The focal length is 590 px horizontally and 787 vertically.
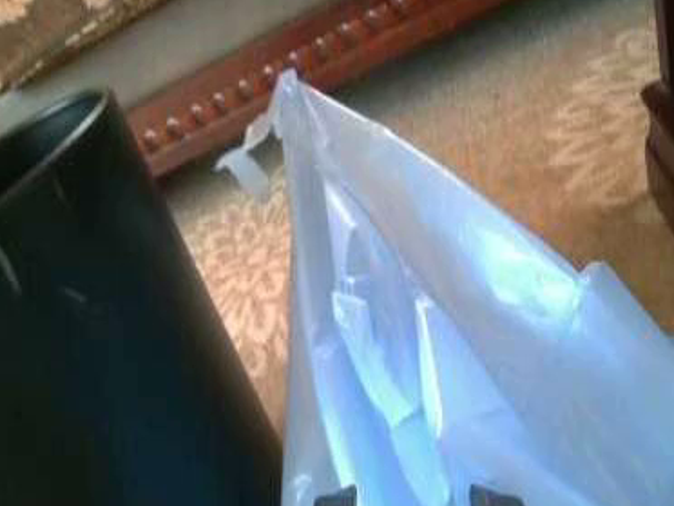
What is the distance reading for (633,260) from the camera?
46.2 cm

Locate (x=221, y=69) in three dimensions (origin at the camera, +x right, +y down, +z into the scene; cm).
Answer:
(-16.0, -19.1, 86.1)

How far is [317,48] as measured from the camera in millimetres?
827

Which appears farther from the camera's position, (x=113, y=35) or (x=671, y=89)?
(x=113, y=35)

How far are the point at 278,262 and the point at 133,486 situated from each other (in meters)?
0.456

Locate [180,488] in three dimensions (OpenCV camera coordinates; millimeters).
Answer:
(-82, 92, 306)

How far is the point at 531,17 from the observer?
890mm

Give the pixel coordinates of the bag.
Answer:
(515, 381)

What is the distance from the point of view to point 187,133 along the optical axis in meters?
0.893

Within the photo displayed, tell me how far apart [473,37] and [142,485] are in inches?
30.88

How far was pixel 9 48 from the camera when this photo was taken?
0.801 m

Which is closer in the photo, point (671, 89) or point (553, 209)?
point (671, 89)

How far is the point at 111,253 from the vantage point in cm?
28.7

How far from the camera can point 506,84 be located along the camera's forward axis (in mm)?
779

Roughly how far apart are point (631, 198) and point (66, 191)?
1.495 feet

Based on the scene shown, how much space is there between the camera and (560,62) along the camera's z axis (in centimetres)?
75.5

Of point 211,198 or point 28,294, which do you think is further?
point 211,198

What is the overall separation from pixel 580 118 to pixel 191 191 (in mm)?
652
